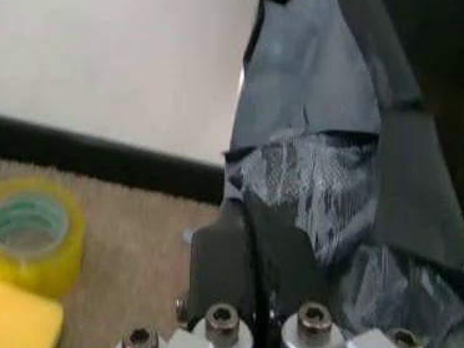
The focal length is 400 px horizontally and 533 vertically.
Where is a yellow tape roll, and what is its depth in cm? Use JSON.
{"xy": [25, 225], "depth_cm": 47.6}
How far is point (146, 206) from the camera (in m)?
0.579
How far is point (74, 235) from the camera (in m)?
0.456
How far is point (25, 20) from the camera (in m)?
0.477
